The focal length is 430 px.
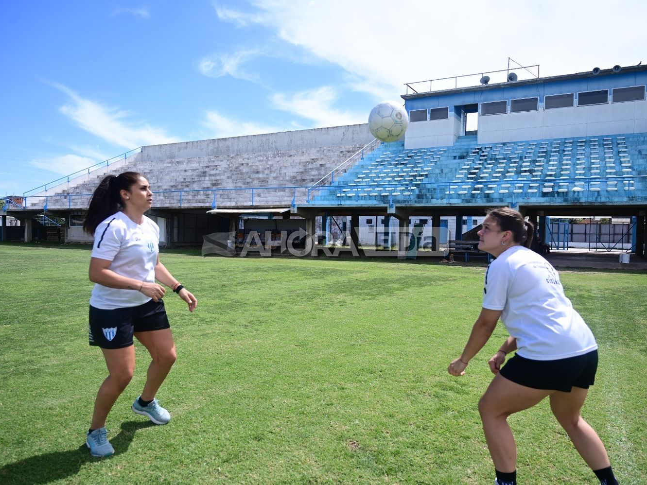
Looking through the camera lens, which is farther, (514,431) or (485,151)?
(485,151)

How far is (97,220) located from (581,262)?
67.3 ft

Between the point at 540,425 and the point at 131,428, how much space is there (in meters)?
2.99

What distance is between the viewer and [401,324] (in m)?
6.19

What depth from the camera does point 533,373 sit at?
2076 mm

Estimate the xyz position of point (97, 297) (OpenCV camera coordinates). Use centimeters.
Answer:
(-145, 35, 279)

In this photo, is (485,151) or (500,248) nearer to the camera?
(500,248)

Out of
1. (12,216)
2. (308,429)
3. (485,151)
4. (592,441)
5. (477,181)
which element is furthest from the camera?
(12,216)

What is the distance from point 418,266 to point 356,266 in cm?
241

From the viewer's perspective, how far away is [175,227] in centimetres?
2816

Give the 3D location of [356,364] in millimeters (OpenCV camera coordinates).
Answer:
(339, 1267, 4469)

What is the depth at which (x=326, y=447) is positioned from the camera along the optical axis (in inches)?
112

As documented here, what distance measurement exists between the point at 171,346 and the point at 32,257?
17749 mm

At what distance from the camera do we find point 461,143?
2564 cm

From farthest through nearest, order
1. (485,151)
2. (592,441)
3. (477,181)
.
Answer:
(485,151)
(477,181)
(592,441)

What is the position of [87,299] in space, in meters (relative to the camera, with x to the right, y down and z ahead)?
(-4.37, 1.05, 8.06)

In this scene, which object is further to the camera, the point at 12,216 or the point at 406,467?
the point at 12,216

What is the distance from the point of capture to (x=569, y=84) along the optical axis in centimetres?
2292

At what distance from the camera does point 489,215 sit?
8.21ft

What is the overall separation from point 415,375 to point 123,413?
256cm

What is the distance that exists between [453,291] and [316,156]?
78.2ft

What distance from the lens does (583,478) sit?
255 centimetres

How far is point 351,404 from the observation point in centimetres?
351
